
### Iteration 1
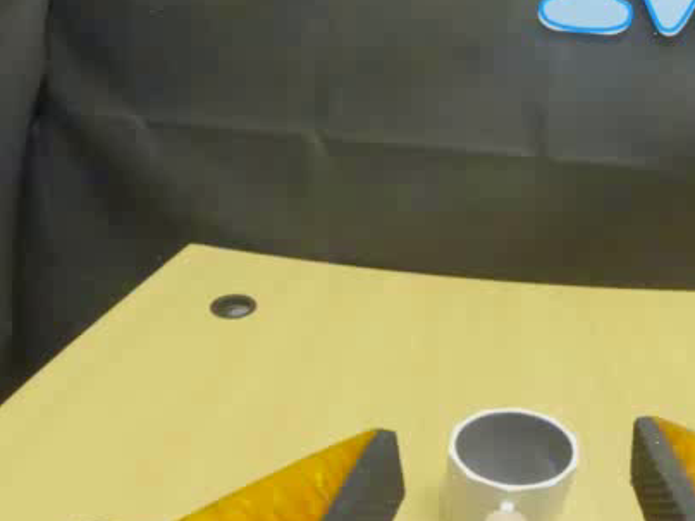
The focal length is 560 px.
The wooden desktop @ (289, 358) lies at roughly 62 cm from the camera.

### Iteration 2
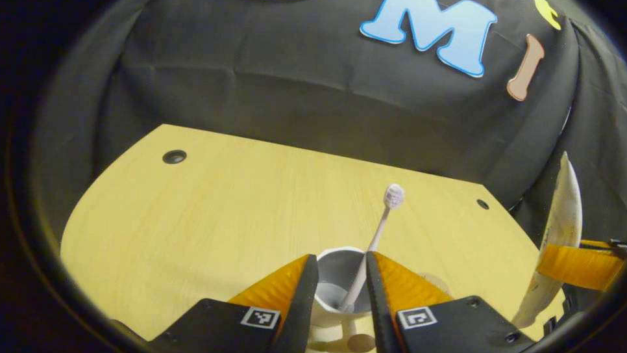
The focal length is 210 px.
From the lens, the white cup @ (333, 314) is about 14 cm away.
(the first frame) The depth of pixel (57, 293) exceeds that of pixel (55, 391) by 58 cm.

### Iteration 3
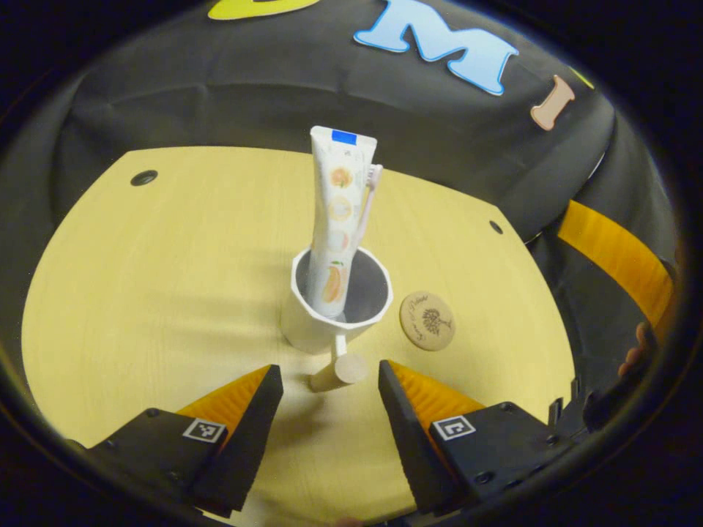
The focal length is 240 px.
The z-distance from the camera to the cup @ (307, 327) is 17 cm.
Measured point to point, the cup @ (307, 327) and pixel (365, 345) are 12 cm apart.
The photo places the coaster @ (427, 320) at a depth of 31 cm.
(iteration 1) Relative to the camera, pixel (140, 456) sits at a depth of 46 cm.

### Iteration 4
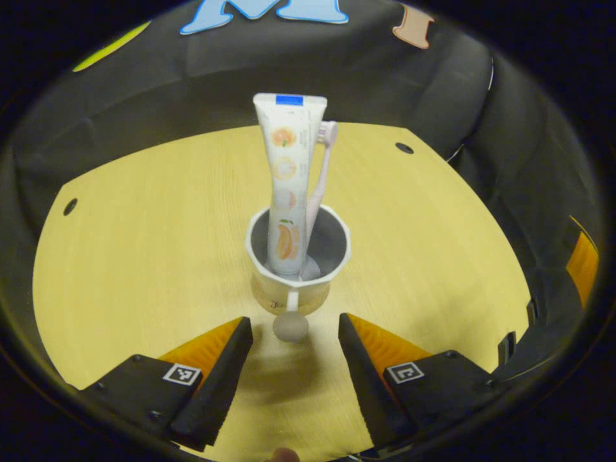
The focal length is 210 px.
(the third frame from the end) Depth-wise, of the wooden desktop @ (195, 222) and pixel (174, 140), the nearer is the wooden desktop @ (195, 222).
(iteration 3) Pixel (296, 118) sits 42 cm from the camera.
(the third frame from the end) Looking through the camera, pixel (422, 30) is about 37 cm away.
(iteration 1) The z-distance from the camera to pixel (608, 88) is 64 cm.
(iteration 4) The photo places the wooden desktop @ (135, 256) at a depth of 21 cm.
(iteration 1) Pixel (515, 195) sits 74 cm from the camera.
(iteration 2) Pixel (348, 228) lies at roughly 34 cm from the camera.
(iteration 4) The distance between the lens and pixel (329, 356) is 19 cm.
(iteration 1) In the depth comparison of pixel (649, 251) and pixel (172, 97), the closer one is pixel (649, 251).
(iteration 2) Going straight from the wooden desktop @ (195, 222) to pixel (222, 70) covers 45 cm.
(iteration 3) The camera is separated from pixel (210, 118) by 36 cm.
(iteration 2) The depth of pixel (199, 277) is 20 cm.
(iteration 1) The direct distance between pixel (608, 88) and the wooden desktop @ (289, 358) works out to 57 cm.
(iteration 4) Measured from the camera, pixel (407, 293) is 24 cm away.
